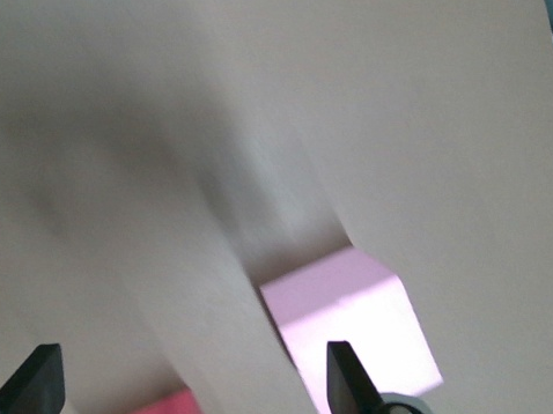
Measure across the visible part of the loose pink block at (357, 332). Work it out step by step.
Actual span ≈ 5.8 cm
Edge pixels: (295, 362), (412, 307)
Span in the image = √((412 − 295)² + (362 − 307)²) = 129 px
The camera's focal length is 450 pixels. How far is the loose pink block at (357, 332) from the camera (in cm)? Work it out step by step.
Depth = focal length × actual span / span in the image = 450 × 5.8 / 129 = 20.2 cm
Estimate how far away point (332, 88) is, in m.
0.25
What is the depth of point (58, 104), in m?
0.24
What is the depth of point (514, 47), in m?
0.26
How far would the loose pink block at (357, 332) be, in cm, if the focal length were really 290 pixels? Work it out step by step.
Depth = focal length × actual span / span in the image = 290 × 5.8 / 129 = 13.0 cm
